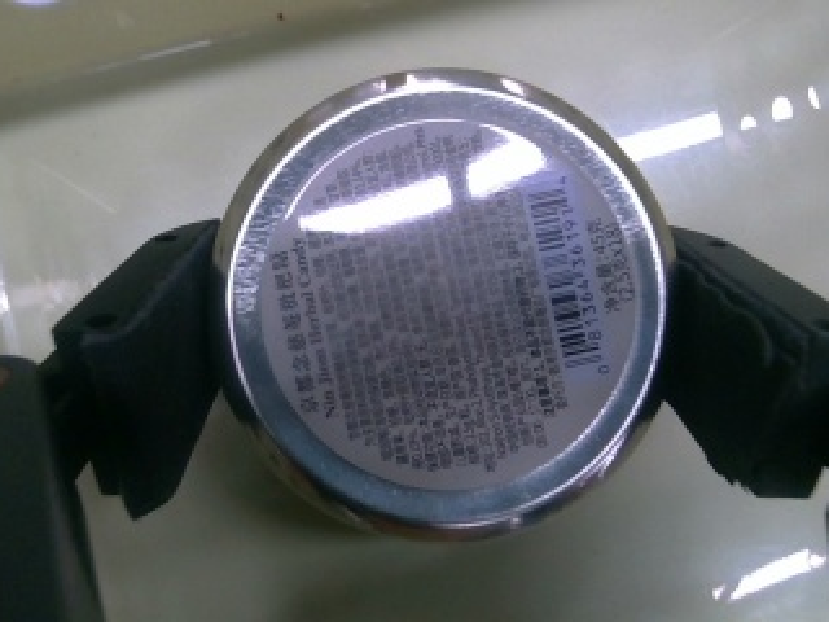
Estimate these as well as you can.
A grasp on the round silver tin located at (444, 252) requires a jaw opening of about 55 mm.
